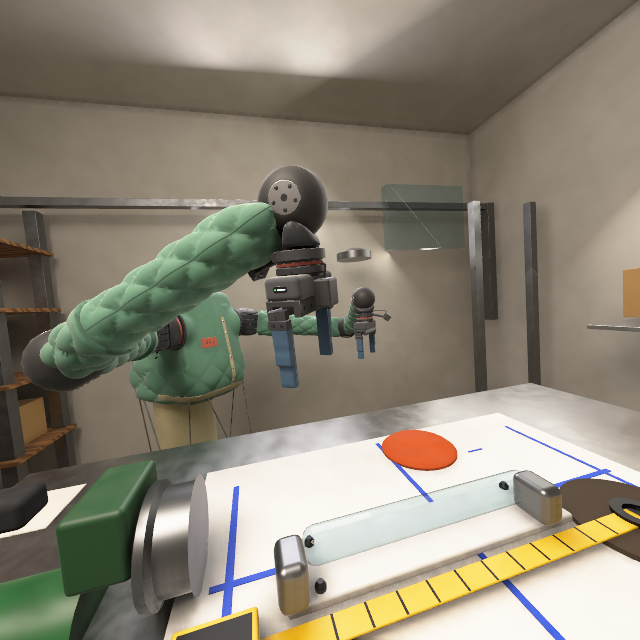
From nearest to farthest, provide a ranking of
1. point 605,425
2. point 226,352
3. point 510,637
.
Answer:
point 510,637 < point 605,425 < point 226,352

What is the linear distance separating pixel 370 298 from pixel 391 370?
1725 millimetres

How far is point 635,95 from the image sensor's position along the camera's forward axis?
155.2 cm

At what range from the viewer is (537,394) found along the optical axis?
1014 mm

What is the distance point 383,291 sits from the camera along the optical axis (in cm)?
252.6

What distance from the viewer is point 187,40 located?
1.538 metres

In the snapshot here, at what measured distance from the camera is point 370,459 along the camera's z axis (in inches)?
26.04

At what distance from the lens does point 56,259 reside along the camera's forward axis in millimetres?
1918

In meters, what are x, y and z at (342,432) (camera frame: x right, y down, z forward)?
(0.068, 0.339, 0.836)

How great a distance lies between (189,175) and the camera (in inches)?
82.62

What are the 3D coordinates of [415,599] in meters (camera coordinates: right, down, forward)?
(0.117, 0.342, 0.339)

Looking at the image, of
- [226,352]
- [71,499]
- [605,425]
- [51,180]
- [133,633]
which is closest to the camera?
[133,633]

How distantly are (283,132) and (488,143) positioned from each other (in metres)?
1.820

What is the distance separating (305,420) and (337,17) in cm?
265.5

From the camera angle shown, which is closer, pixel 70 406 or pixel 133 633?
pixel 133 633

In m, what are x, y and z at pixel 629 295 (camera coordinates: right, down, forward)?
(1.423, -0.113, 1.275)

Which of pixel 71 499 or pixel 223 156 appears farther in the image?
pixel 223 156

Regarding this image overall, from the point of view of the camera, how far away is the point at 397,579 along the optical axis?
36.9cm

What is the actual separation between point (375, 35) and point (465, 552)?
2.306 meters

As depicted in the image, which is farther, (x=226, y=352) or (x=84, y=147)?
(x=84, y=147)

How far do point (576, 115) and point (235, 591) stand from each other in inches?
113.50

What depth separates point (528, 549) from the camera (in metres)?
0.392

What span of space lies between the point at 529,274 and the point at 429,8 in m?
1.762
